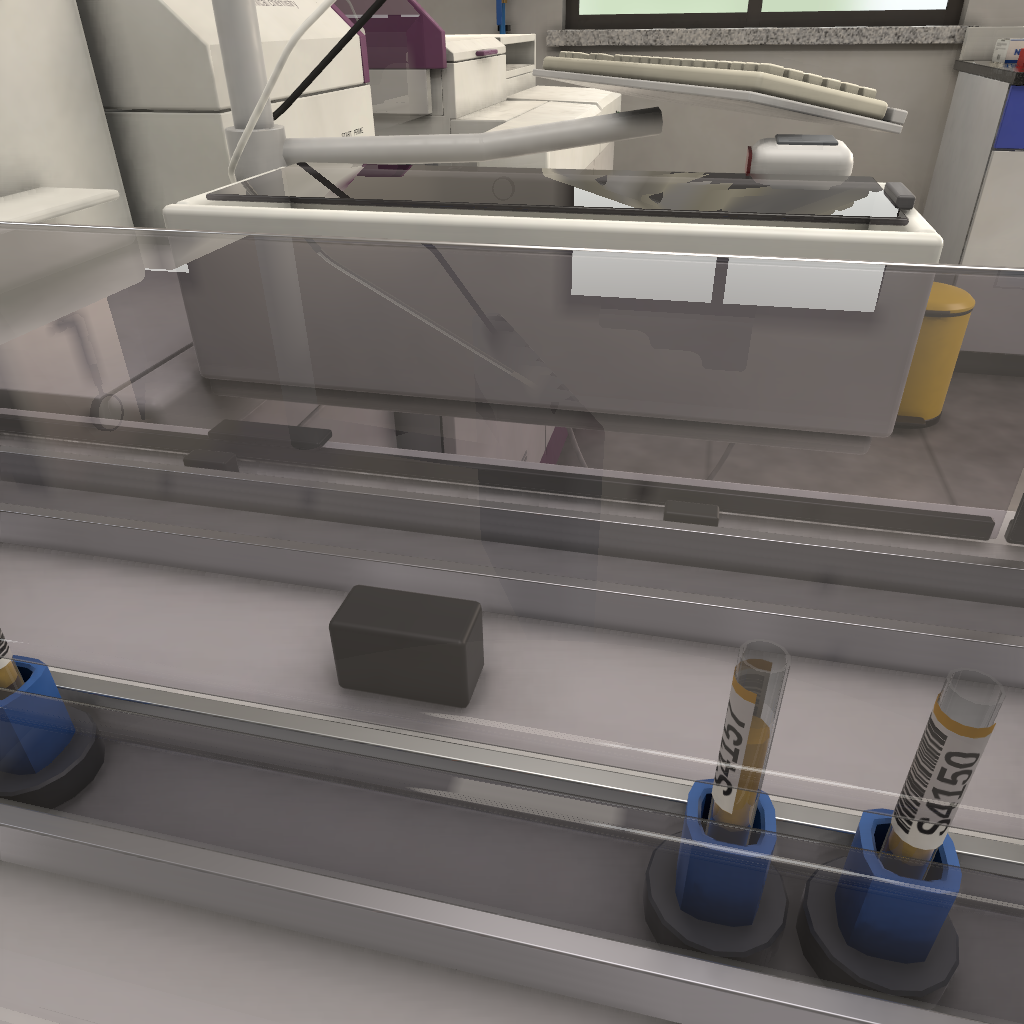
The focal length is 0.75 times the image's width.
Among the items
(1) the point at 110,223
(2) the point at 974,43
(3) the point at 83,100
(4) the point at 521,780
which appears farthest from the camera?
(2) the point at 974,43

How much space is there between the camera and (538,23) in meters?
3.000

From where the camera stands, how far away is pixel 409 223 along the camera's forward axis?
0.557m

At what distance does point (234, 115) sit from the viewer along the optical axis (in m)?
0.793

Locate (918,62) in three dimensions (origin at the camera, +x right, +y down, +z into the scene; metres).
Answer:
(1.440, -1.593, 2.792)

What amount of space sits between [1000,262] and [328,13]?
2.146m

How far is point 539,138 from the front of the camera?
836mm

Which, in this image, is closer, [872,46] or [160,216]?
[160,216]

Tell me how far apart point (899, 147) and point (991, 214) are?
741mm

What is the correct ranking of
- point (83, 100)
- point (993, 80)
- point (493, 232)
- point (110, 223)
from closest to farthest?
point (493, 232)
point (83, 100)
point (110, 223)
point (993, 80)

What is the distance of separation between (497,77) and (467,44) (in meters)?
0.221

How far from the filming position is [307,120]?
1149 millimetres

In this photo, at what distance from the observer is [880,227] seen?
601 millimetres

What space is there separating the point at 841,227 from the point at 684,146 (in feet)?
9.042

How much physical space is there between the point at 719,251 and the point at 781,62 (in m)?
2.916

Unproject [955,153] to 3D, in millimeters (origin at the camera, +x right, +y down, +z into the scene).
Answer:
(1480, -1196, 2629)

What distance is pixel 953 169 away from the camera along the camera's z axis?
8.631 feet

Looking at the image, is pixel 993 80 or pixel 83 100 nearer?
pixel 83 100

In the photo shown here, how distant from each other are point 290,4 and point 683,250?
0.957m

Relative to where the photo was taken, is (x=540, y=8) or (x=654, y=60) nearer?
(x=654, y=60)

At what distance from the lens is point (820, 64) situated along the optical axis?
2862 millimetres

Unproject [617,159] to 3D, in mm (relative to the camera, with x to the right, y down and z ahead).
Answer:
(426, -1424, 3183)

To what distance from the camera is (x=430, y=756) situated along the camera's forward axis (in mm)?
287
